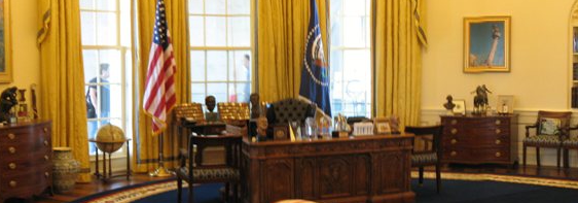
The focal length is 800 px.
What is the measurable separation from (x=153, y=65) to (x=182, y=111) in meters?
0.71

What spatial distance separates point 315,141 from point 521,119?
13.6 ft

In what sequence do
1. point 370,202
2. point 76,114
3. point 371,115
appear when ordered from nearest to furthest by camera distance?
point 370,202
point 76,114
point 371,115

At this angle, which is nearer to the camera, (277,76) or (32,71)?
(32,71)

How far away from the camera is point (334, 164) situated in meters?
7.31

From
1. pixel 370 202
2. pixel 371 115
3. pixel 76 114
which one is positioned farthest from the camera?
pixel 371 115

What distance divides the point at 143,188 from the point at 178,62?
1832 mm

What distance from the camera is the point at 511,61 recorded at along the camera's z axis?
10273mm

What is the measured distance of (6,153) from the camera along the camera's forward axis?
293 inches

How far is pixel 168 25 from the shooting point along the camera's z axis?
956cm

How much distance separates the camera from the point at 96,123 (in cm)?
966

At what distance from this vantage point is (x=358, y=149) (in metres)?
7.39

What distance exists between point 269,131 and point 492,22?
4.31 m

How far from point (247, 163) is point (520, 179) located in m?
3.54

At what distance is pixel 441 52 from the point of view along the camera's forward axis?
1058 cm

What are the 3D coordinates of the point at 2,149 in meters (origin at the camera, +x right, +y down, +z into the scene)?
(-2.62, 0.44, 7.42)

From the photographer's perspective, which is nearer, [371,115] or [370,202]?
[370,202]

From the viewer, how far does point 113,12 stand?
973cm

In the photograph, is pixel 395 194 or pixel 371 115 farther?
pixel 371 115

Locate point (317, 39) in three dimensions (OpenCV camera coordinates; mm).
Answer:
(356, -774, 10021)

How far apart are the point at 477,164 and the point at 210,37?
3746 millimetres

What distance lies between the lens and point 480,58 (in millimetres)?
10387

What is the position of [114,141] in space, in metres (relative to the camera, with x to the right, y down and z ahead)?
(-1.95, 0.45, 9.03)
